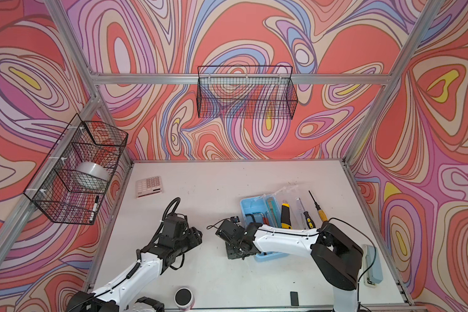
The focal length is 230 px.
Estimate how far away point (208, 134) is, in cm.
115.3
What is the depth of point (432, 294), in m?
0.752
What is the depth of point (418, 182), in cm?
80.3
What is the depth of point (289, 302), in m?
0.793
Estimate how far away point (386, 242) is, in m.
0.980
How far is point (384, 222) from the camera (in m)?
0.986
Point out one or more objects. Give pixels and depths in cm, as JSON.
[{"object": "small black block", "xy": [294, 299], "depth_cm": 79.5}, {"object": "aluminium frame corner post", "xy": [370, 125], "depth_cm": 108.9}]
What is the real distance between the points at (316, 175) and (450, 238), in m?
0.571
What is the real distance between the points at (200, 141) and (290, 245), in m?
0.792
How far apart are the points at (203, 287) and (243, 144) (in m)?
0.716
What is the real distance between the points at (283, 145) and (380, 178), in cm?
46.7
